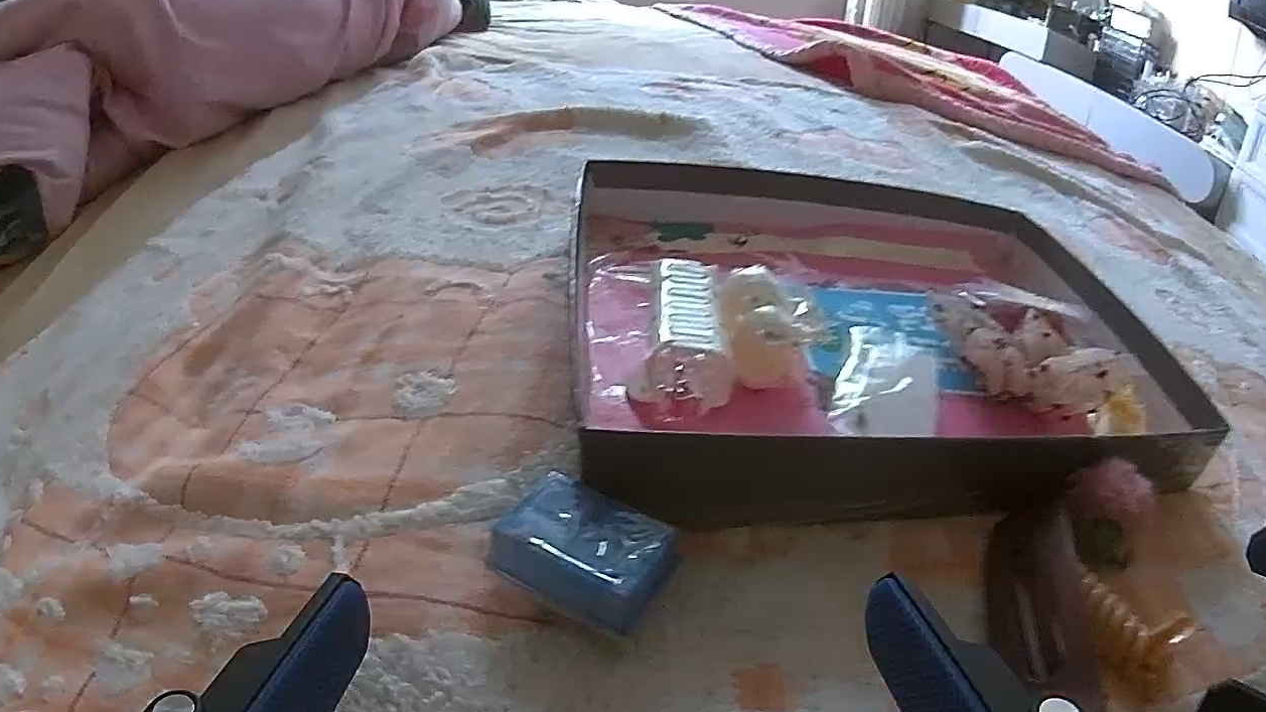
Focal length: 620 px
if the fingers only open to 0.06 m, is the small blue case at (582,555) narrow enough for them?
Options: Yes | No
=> Yes
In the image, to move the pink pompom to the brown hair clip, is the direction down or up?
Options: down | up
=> down
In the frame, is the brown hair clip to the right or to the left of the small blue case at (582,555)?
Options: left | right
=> right
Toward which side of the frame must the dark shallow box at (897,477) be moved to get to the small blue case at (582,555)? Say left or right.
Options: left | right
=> left
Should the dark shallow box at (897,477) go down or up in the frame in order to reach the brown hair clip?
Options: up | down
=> down
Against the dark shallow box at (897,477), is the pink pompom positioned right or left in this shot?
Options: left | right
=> right
